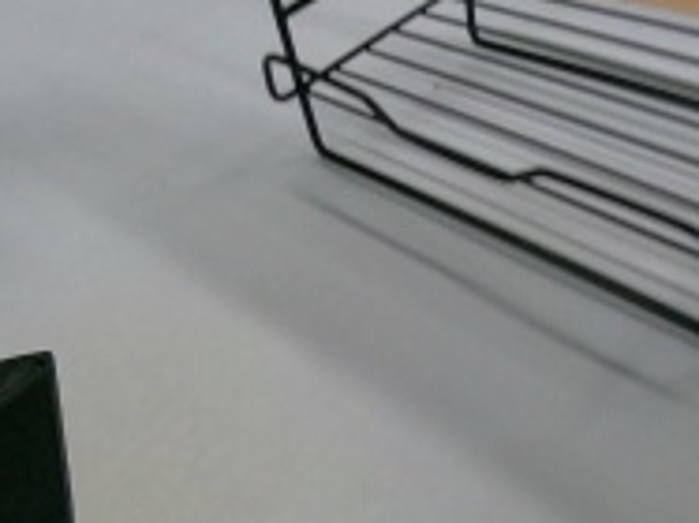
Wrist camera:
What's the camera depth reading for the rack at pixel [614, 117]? Depth: 337 mm.
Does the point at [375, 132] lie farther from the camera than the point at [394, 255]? yes
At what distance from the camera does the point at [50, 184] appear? 386 mm, roughly.
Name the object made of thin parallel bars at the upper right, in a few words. A black wire rack
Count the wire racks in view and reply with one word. One
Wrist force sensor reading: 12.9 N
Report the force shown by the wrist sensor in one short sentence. The wrist force sensor reads 12.9 N.
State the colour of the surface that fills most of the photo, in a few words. Light grey
